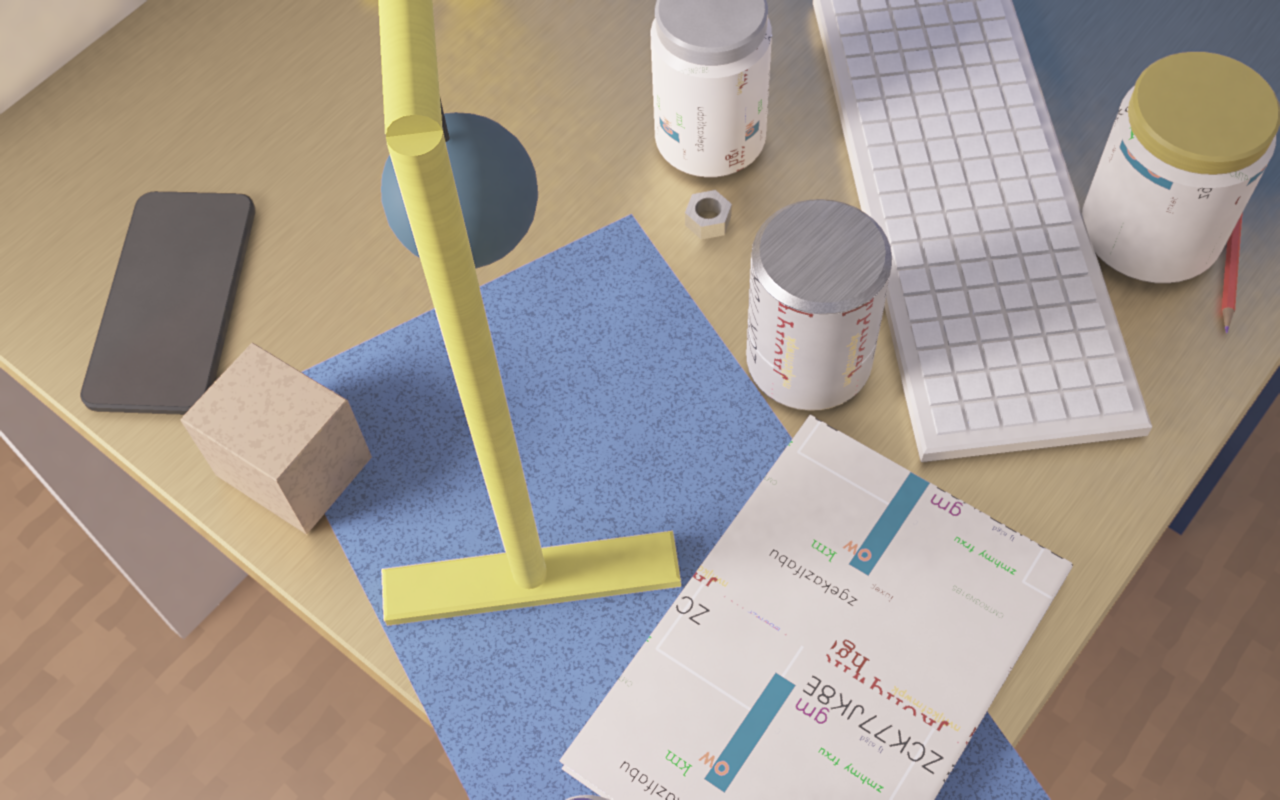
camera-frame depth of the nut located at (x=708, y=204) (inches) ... 35.8
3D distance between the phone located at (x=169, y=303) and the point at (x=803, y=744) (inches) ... 18.3
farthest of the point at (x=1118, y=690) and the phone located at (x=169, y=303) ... point at (x=1118, y=690)
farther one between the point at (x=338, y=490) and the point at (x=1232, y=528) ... point at (x=1232, y=528)
